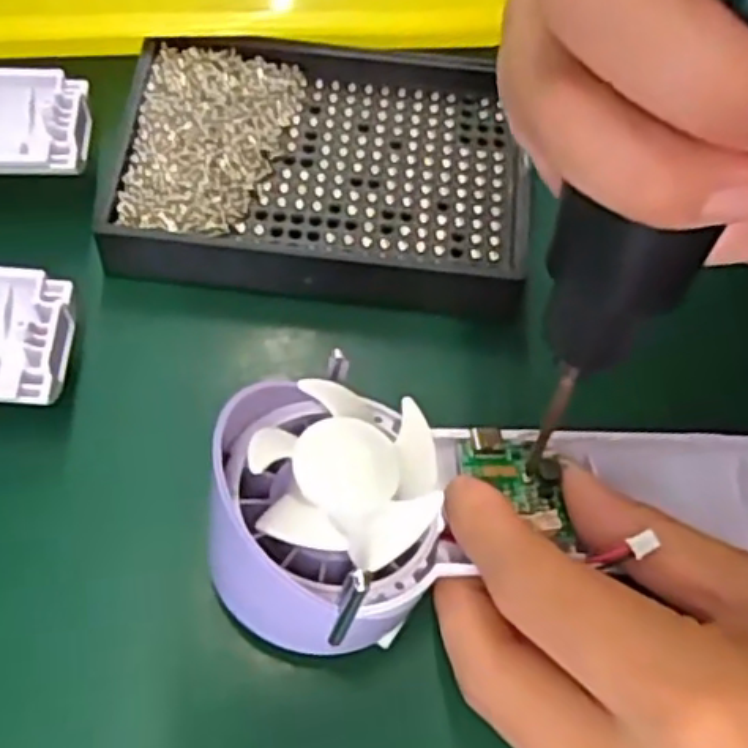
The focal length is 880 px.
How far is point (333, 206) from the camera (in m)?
0.288
